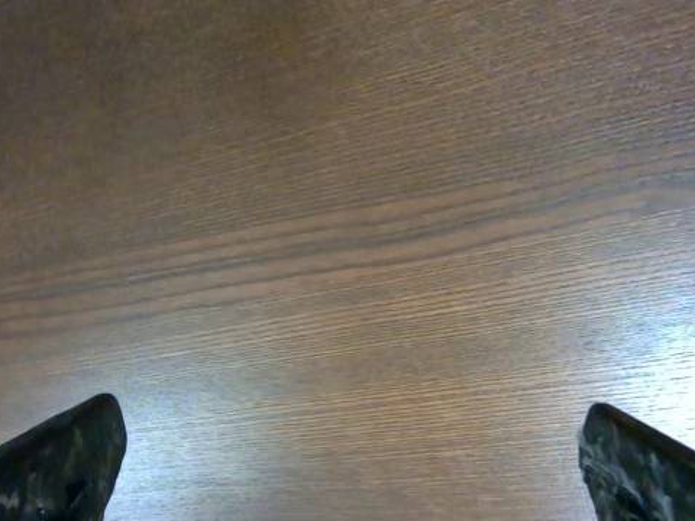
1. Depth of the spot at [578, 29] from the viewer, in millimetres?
181
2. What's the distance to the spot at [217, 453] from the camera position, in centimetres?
27.4
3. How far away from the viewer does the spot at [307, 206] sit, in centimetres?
22.4
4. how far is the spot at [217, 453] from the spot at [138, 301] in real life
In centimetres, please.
9.9
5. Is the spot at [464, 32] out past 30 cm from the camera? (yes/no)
No
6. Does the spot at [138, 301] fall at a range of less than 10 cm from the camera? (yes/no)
No
